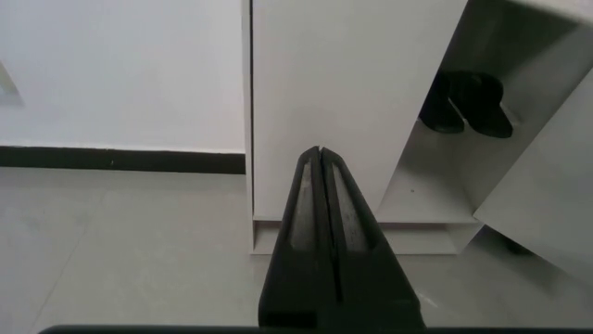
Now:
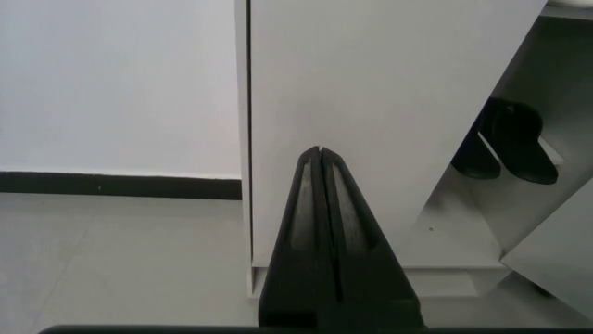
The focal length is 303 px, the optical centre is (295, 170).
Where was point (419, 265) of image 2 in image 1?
[399, 221]
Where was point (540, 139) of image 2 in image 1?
[501, 104]
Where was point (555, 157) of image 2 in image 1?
[512, 117]
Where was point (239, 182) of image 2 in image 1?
[242, 157]
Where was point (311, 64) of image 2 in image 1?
[303, 25]
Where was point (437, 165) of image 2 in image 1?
[409, 116]
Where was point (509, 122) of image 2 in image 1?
[475, 90]
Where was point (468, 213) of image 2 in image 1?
[446, 178]
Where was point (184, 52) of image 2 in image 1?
[193, 33]
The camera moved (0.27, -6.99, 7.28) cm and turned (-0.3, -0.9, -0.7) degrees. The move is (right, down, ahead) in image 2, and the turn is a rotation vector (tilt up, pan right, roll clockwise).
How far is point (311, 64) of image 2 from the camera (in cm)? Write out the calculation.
Match in image 1: (303, 25)
Lens distortion: small
With the camera's turn undone = (303, 25) rotated by (0.3, 0.9, 0.7) degrees = (310, 23)
Parallax in y = 23 - 64 = -41 px
Pixels from centre = 23 - 170 = -147 px
Depth = (focal length * move down - pixels from centre * move ahead) / parallax = (303 * (-6.99) - (-147) * 7.28) / (-41) = (-2117.97 - (-1070.16)) / (-41) = -1047.81 / (-41) = 25.6 cm
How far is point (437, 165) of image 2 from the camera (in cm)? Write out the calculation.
Match in image 1: (409, 116)
Lens distortion: small
With the camera's turn undone = (409, 116) rotated by (0.3, 0.9, 0.7) degrees = (415, 115)
Parallax in y = 115 - 165 = -50 px
Pixels from centre = 115 - 170 = -55 px
Depth = (focal length * move down - pixels from centre * move ahead) / parallax = (303 * (-6.99) - (-55) * 7.28) / (-50) = (-2117.97 - (-400.4)) / (-50) = -1717.57 / (-50) = 34.4 cm
